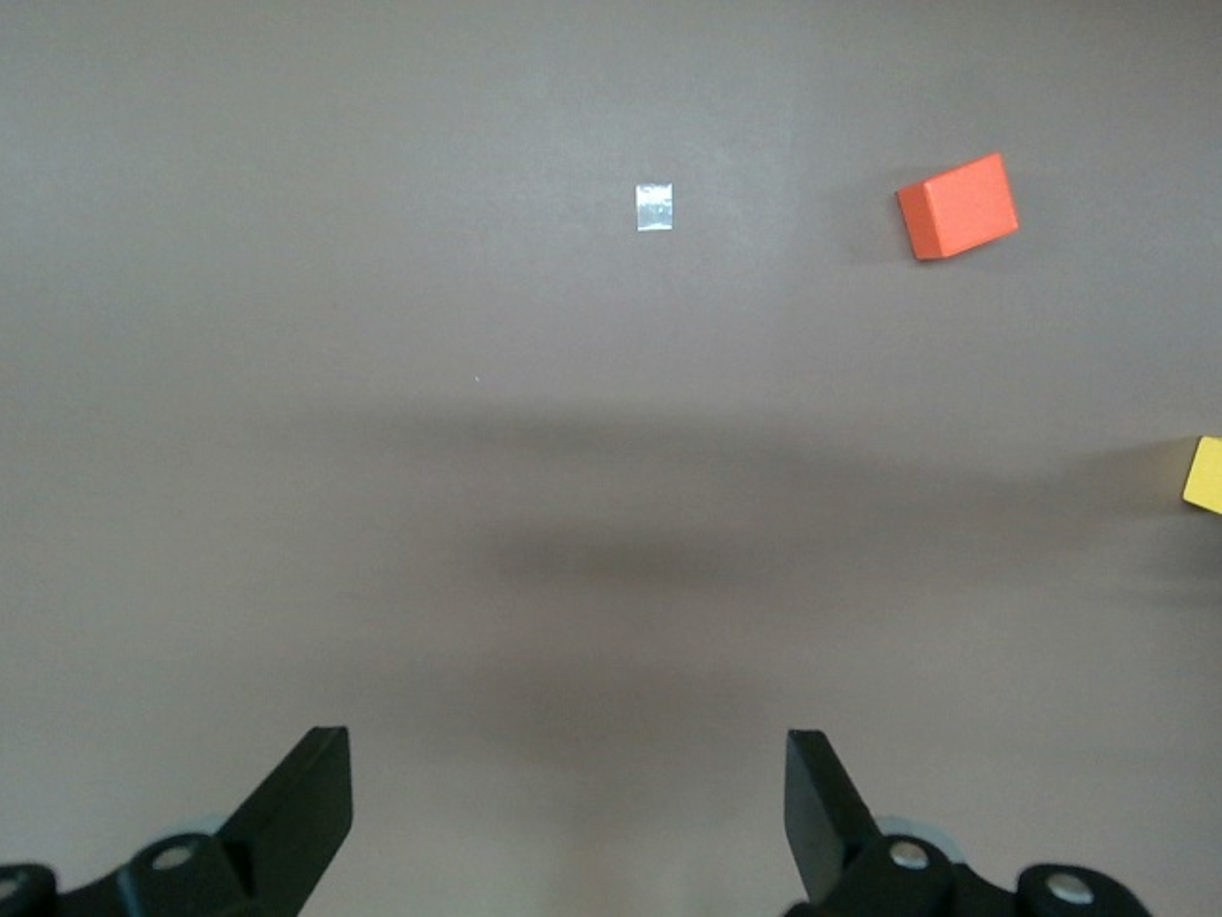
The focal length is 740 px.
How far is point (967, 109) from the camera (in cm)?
47.9
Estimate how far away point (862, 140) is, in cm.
48.5
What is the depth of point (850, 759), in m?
0.604
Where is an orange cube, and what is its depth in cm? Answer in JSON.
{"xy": [961, 209], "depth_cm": 45.5}
